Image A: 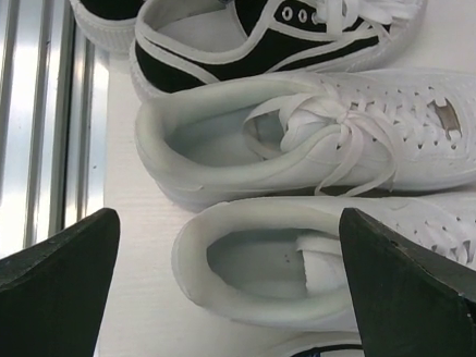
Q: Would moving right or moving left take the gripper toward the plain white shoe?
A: right
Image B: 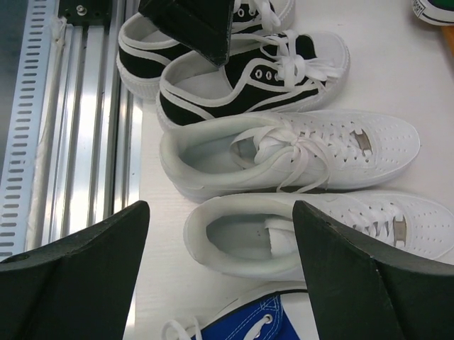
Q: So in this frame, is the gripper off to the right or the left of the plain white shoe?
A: left
